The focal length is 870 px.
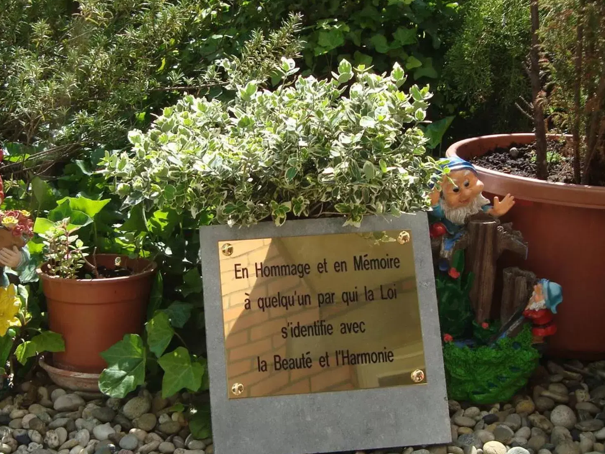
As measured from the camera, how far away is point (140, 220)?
3336 millimetres

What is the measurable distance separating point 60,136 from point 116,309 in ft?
2.94

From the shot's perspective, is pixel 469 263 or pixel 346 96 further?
pixel 346 96

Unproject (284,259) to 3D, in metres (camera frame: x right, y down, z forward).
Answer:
(-0.06, 0.11, 2.94)

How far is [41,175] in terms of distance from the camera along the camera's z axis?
3960 mm

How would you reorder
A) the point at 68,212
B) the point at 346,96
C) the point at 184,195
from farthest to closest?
the point at 346,96 → the point at 68,212 → the point at 184,195

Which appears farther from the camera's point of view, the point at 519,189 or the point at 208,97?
the point at 208,97

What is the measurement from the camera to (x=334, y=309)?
2.94 metres

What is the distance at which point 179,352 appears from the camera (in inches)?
116

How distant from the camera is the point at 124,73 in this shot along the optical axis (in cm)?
371

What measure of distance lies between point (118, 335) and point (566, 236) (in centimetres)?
171

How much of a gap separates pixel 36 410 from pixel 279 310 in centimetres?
96

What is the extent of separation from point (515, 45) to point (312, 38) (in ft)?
3.20

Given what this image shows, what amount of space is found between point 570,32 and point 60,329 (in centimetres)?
224

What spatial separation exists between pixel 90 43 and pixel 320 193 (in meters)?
1.41

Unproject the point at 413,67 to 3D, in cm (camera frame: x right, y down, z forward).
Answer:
(54, -77, 425)

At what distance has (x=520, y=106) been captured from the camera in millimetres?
4121

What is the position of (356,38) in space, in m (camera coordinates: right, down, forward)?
(0.26, -0.90, 4.18)

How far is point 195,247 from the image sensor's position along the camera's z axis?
3314 mm

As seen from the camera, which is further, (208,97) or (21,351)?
(208,97)

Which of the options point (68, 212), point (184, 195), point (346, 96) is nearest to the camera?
point (184, 195)

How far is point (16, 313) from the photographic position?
10.0ft

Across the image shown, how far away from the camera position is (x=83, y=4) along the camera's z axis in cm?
357
